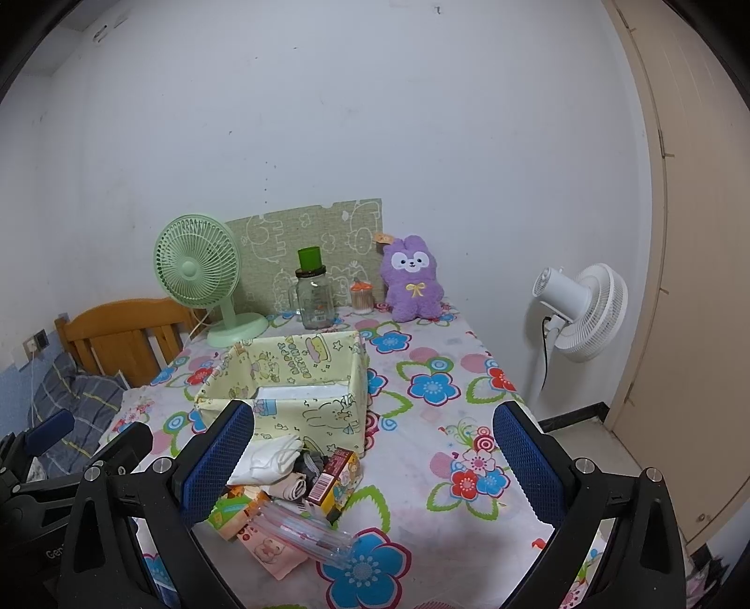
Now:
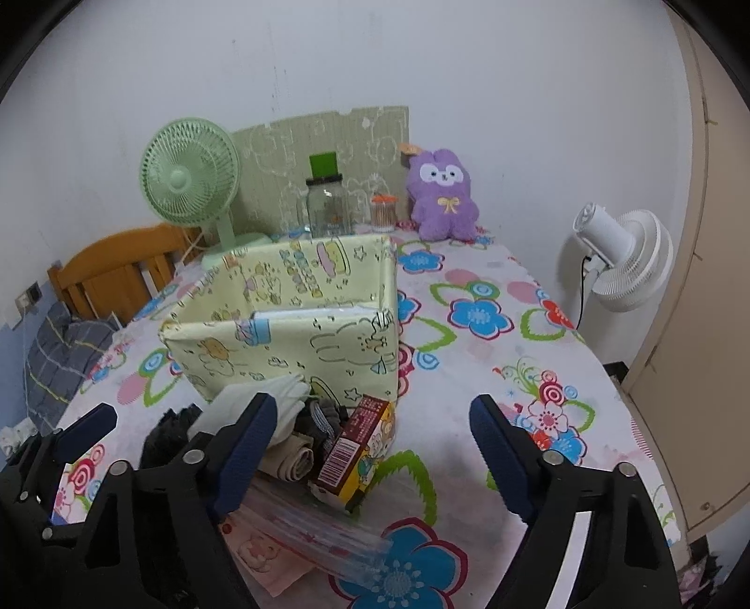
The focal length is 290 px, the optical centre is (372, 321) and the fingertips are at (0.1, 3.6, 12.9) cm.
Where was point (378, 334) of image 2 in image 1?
[345, 409]
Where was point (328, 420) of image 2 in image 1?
[315, 464]
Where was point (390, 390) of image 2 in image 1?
[358, 445]
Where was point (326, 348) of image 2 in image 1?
[313, 418]
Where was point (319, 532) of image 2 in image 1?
[310, 533]
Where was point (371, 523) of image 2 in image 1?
[345, 530]
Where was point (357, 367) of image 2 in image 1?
[334, 430]
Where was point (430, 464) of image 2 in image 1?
[387, 494]
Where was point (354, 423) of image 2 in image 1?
[330, 465]
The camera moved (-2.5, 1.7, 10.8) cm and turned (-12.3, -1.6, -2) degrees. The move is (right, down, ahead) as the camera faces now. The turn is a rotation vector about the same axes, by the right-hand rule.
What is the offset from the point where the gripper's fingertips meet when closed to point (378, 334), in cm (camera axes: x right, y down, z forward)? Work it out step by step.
In image 1: (345, 409)
Lens distortion: small
Corrected for the turn = (345, 409) rotated by (12.3, 1.6, 2) degrees = (352, 343)
Shift in x = 352 - 378 = -26 px
Pixels from centre = 352 - 372 = -20 px
Depth = (focal length × move right - pixels from centre × move ahead) / shift = (290 × (-2.5) - (-20) × 10.8) / (-26) = (-725 - (-216)) / (-26) = -509 / (-26) = 19.6 cm
Right of the camera = (x - centre x) × depth / focal length = (378 - 372) × 19.6 / 290 = 0.4 cm
Down from the camera = (y - centre y) × depth / focal length = (334 - 321) × 19.6 / 290 = 0.9 cm
From the fingertips = (right, down, depth) - fingertips = (0.4, 0.9, 19.6) - (0.1, 3.6, 12.9) = (0.3, -2.7, 6.7) cm
If I closed now, would that point be between the fingertips? no
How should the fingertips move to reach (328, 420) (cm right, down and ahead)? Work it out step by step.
In image 1: (315, 464)
Lens distortion: too large to triangulate
Depth ≈ 19.2 cm
Right of the camera ≈ -3.1 cm
Down from the camera ≈ 7.0 cm
From the fingertips = (right, down, depth) - fingertips = (-3.1, 7.0, 19.2) - (0.1, 3.6, 12.9) = (-3.2, 3.4, 6.3) cm
If I closed now, would that point be between the fingertips? no
